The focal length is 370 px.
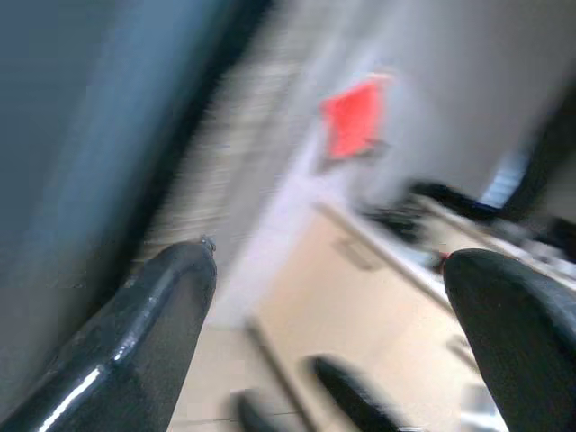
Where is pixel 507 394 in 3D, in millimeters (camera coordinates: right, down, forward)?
(44, 37, 74)

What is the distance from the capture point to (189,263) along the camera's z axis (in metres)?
0.081

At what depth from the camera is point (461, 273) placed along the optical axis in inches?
3.63

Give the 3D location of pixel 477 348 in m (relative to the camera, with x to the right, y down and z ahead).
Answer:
(0.044, 0.031, 0.085)

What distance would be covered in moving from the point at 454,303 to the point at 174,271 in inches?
2.82

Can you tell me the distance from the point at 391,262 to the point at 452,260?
889 mm

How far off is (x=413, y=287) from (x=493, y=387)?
891 mm

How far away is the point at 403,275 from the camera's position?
932 millimetres

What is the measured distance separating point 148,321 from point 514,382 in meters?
0.071

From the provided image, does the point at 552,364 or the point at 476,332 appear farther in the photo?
the point at 476,332

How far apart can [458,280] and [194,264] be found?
0.066m

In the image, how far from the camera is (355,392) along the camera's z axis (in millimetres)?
211

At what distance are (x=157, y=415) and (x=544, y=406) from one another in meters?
0.071

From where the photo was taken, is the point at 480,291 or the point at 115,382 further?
the point at 480,291

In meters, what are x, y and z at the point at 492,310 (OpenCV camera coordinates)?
(0.044, 0.021, 0.079)

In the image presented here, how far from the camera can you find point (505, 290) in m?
0.075

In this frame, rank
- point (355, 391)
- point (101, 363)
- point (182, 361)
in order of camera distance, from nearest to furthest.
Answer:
point (101, 363) → point (182, 361) → point (355, 391)

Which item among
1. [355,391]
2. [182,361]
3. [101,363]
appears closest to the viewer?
[101,363]

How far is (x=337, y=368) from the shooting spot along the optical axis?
0.231m

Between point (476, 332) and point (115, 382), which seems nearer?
point (115, 382)

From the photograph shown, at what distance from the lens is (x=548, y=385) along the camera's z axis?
0.208ft

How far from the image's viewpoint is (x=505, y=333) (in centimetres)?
7.5

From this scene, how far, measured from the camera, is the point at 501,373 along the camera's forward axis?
2.98 inches
